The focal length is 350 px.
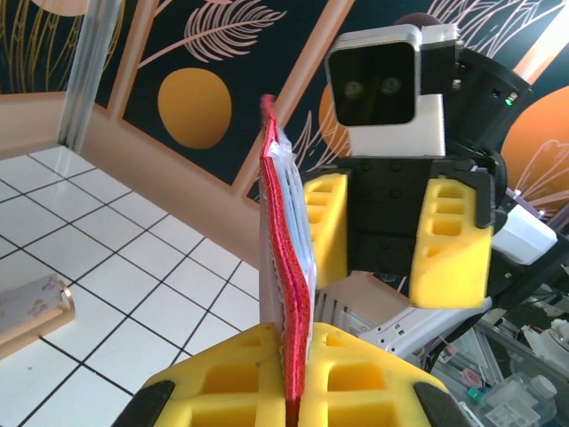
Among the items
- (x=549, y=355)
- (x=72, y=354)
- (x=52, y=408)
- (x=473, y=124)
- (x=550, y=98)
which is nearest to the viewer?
(x=473, y=124)

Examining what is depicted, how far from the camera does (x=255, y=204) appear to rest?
835mm

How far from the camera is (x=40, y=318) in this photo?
0.463 meters

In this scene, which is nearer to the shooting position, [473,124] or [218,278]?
[473,124]

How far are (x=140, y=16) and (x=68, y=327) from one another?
24.63 inches

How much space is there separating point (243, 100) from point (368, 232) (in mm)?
616

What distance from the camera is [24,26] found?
619 mm

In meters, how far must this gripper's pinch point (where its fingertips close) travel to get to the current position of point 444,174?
0.119

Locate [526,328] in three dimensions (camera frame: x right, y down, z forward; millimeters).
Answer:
(878, 407, 1252)

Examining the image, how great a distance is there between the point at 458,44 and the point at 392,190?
3.02 inches

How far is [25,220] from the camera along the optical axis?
0.596m

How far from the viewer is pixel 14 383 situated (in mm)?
407

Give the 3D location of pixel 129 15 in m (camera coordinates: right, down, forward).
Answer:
(-0.325, -0.423, 0.737)

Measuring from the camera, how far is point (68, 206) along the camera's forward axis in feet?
2.202

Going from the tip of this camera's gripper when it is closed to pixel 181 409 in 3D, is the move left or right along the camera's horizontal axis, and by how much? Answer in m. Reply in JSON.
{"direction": "left", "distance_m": 0.018}

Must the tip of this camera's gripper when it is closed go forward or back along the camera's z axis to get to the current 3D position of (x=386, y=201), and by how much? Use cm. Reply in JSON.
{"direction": "forward", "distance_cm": 10.4}

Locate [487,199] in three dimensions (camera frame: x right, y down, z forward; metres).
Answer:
(0.085, -0.007, 0.145)

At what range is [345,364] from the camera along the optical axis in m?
0.071

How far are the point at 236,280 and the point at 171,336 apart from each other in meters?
0.212

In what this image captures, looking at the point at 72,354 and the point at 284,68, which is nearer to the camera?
the point at 72,354

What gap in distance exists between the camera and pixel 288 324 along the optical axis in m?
0.064

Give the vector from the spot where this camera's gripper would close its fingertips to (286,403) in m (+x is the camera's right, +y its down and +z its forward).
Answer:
(-0.001, -0.003, -0.035)

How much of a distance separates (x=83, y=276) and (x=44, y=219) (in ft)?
0.476

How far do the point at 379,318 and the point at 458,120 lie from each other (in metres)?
0.715

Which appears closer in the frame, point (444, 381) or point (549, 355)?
point (444, 381)

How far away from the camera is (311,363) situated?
7.0 cm

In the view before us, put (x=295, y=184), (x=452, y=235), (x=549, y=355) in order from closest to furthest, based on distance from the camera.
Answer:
1. (x=295, y=184)
2. (x=452, y=235)
3. (x=549, y=355)
